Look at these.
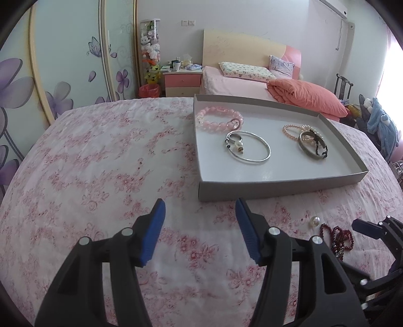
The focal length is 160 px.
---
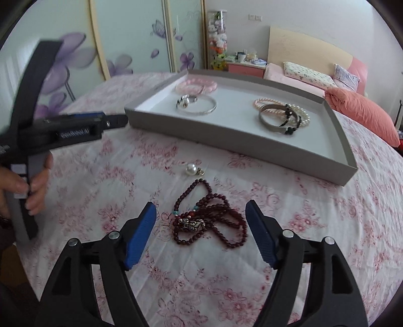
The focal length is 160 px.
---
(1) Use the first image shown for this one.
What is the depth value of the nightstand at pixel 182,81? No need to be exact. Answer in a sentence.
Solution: It's 1.6 metres away.
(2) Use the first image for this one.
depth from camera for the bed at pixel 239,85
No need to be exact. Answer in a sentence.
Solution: The camera is 1.3 metres from the bed at pixel 239,85.
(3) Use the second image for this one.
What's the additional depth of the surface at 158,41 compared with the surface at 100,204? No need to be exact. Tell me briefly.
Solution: By about 0.9 metres.
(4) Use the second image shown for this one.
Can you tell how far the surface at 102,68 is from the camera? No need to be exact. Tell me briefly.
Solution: Roughly 0.7 metres.
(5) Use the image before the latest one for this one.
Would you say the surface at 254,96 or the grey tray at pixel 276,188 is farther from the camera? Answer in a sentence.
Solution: The surface at 254,96 is further.
